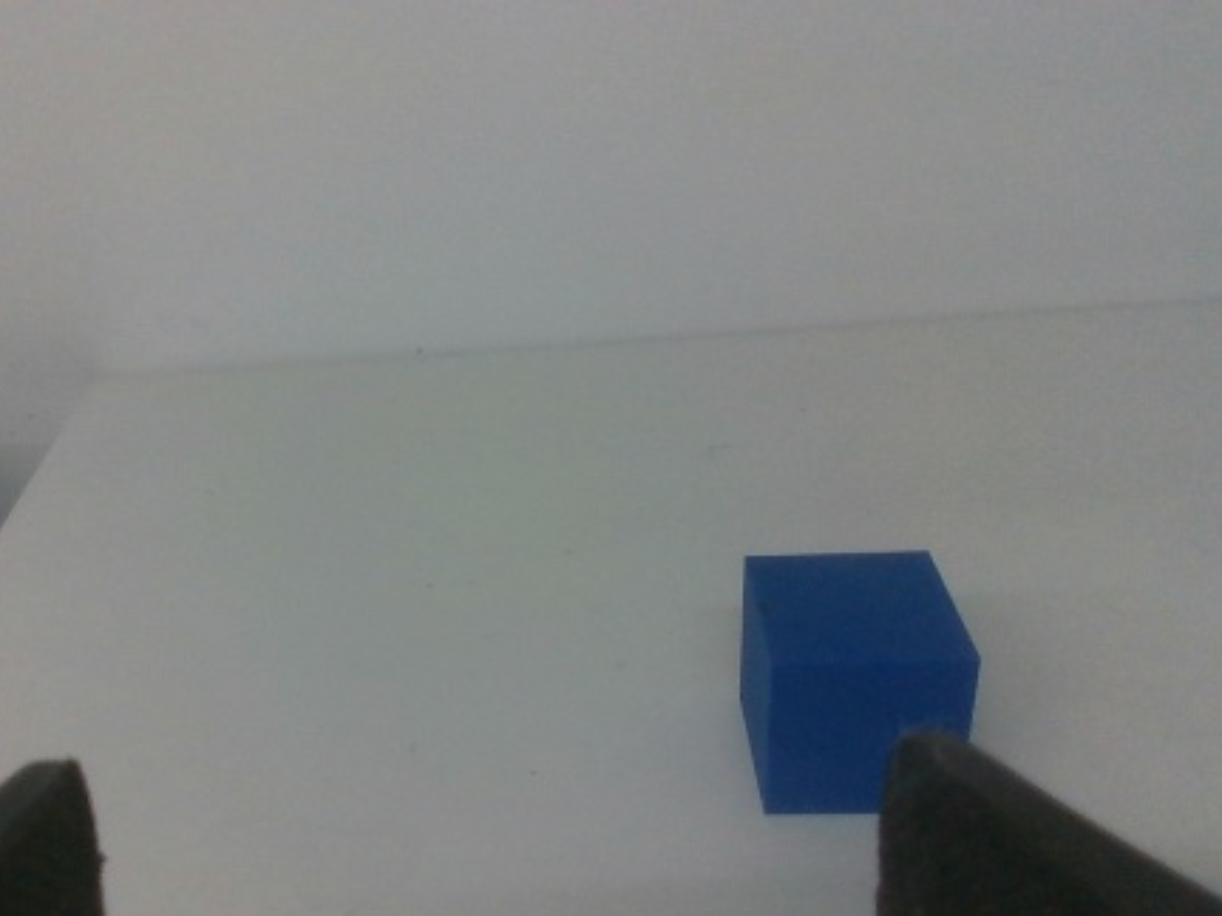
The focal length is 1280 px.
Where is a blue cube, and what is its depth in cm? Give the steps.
Position in the image: (860, 650)
Endpoints: (860, 554), (860, 812)
Size in the image = 812 − 554 = 258 px
True size ≈ 6.7 cm
Distance = focal length × true size ÷ size in the image = 1280 × 6.7 ÷ 258 = 33.2 cm
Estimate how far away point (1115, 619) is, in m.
0.399
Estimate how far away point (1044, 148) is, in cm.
58.0
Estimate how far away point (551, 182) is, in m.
0.593
